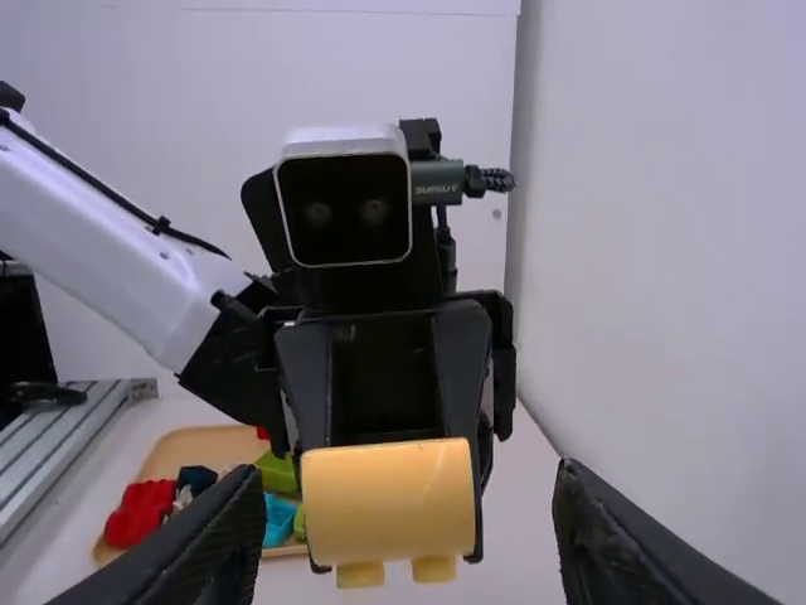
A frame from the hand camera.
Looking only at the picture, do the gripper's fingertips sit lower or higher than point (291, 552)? Higher.
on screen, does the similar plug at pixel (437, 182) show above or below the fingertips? Above.
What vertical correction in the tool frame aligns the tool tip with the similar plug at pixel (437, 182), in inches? Up: 1.5 inches.
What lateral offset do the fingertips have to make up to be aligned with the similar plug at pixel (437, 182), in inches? Right: 0.4 inches.
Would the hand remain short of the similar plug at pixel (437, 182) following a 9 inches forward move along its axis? No.
